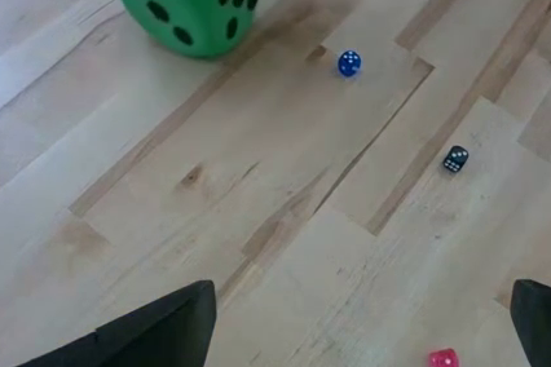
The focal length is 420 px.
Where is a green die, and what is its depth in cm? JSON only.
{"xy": [197, 17], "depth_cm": 28.4}
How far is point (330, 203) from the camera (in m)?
0.293
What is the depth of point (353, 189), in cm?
29.9
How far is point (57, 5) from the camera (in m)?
0.333
